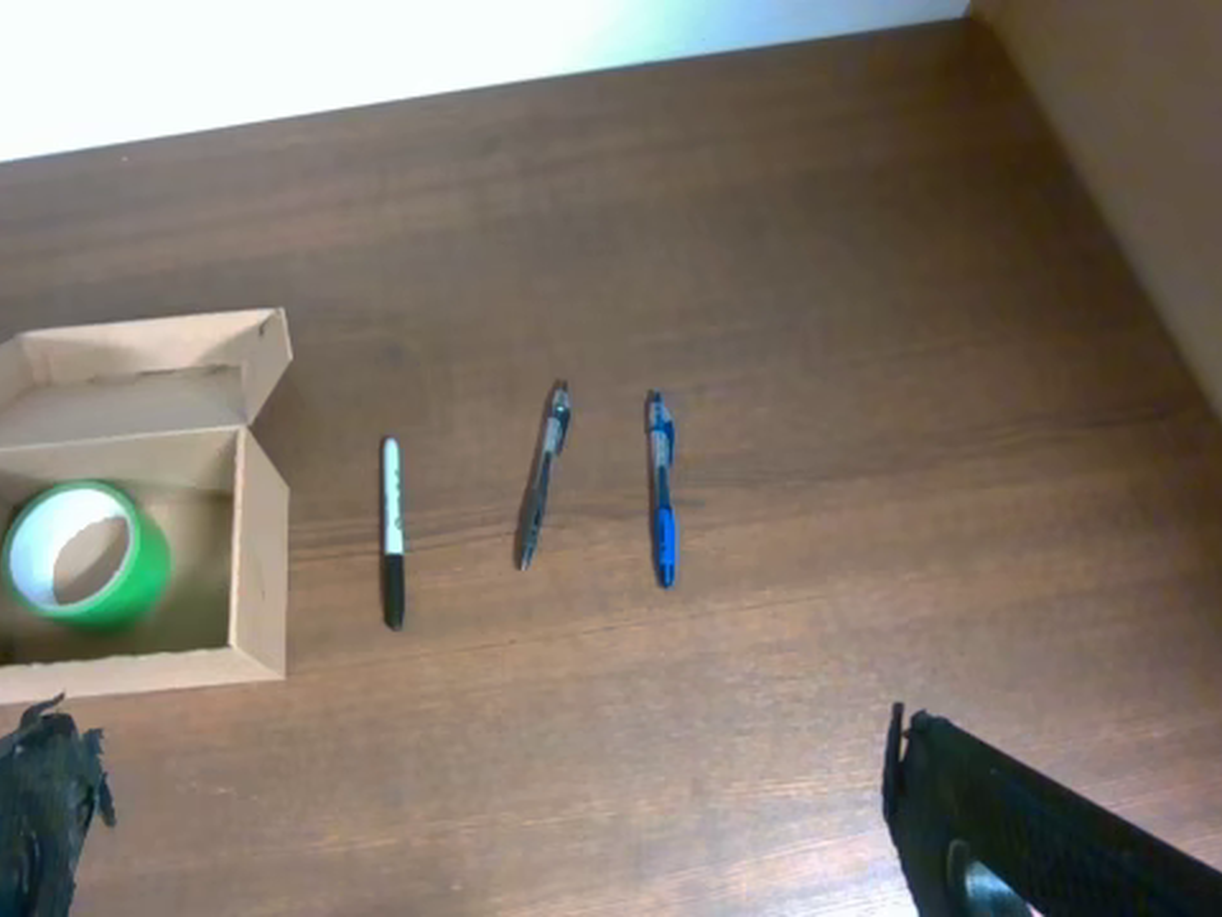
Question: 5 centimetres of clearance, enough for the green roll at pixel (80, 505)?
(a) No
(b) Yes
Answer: (a) No

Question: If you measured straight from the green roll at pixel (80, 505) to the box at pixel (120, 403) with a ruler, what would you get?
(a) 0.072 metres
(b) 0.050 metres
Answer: (a) 0.072 metres

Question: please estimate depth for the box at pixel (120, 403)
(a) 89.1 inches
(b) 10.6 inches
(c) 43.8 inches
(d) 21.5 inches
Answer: (d) 21.5 inches

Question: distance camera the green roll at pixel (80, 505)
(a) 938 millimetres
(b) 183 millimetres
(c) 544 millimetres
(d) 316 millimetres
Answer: (c) 544 millimetres

